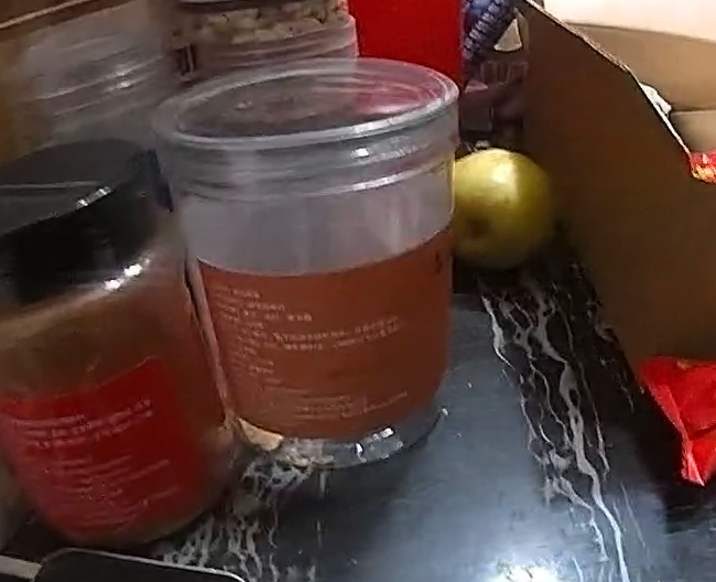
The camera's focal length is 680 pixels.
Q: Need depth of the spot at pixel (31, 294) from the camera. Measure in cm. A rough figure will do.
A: 14
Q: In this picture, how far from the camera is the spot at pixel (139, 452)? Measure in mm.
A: 171
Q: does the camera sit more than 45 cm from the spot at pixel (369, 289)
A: No
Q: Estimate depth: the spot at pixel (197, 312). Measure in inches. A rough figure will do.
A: 7
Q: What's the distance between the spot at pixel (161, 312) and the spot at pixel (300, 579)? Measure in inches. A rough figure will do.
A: 3
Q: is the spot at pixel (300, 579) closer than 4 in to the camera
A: No
